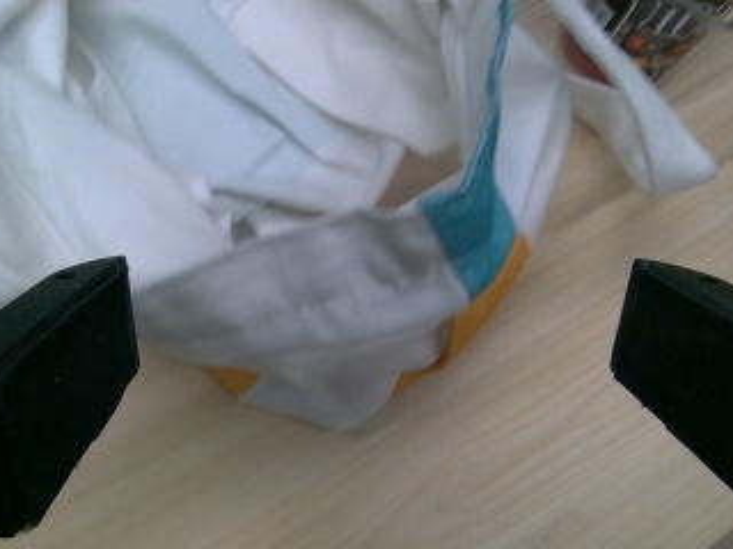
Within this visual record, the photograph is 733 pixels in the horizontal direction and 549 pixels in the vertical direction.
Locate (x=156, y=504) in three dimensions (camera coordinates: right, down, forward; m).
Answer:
(-0.089, 0.097, 0.204)

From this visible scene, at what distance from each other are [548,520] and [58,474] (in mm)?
203

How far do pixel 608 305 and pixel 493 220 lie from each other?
4.91 inches

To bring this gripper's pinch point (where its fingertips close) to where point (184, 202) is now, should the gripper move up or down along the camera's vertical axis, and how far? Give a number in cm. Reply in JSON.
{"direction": "up", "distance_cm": 2.9}

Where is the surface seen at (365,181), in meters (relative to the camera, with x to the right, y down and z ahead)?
(-0.001, -0.044, 0.235)

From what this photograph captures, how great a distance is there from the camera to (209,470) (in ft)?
0.688

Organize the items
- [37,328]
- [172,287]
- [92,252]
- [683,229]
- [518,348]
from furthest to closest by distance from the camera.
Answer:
[683,229] > [518,348] > [92,252] > [172,287] > [37,328]

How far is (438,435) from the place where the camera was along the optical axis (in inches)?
8.66

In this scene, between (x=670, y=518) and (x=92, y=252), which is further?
(x=670, y=518)

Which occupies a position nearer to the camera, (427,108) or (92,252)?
(92,252)

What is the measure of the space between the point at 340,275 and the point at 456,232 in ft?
0.110

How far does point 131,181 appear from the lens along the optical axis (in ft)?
0.586

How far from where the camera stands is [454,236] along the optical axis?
129 millimetres

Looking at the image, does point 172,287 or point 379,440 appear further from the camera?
point 379,440

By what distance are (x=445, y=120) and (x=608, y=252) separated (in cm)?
10.4

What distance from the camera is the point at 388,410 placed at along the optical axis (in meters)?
0.222

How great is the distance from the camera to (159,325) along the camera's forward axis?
0.461ft

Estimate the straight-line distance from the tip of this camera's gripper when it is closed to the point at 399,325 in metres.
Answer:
0.038

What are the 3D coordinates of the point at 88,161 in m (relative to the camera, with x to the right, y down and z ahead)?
(-0.105, -0.043, 0.181)

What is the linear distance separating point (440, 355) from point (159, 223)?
0.383 ft

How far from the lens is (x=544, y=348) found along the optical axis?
23.5 cm

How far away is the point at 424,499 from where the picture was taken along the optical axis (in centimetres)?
21.2

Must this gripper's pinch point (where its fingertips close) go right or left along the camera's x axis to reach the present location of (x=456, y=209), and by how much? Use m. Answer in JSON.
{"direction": "right", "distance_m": 0.019}

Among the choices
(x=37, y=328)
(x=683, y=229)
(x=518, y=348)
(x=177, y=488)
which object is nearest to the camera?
(x=37, y=328)

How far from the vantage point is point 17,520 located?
59 mm

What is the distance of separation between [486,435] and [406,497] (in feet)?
0.145

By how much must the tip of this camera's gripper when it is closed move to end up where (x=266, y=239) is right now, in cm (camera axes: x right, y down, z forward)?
(-3.1, -1.2, 2.3)
